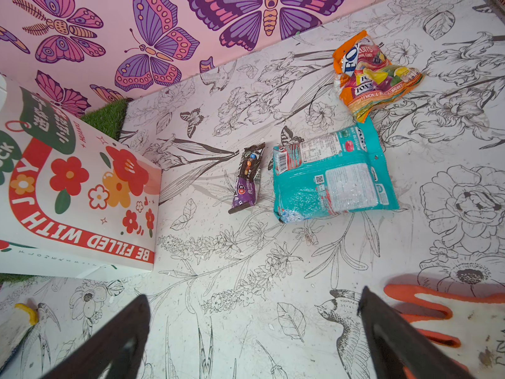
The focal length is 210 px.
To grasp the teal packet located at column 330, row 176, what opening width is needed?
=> 11.6 centimeters.
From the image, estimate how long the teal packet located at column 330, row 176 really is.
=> 16.5 centimeters.
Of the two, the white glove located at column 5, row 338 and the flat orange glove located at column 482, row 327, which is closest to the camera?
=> The flat orange glove.
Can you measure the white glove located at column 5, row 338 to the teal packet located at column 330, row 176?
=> 70.9 centimeters.
